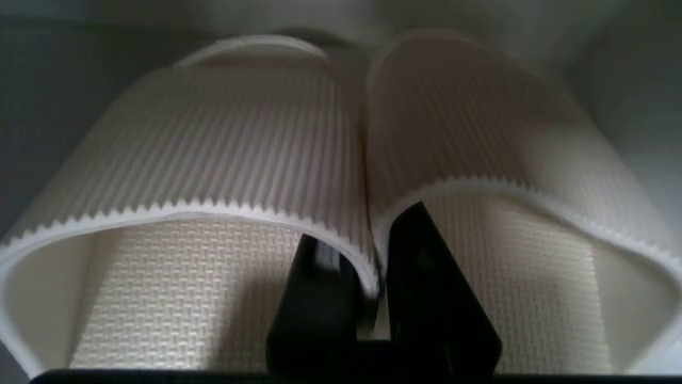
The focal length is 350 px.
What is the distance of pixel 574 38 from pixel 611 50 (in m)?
0.019

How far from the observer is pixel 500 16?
179mm

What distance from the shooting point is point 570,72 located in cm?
19.5

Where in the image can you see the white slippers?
[213,149]

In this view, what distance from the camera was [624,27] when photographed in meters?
0.163

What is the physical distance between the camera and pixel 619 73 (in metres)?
0.166

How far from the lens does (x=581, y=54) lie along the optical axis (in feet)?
0.616

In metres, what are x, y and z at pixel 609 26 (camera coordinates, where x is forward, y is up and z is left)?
(0.170, 0.082, -0.134)

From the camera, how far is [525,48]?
0.638 feet

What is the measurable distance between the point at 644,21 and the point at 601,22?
0.019 m

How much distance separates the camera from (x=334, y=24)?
191mm

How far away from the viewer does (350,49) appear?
19.8 centimetres

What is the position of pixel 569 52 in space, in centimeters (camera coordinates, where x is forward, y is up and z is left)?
(19.0, 7.7, -12.8)
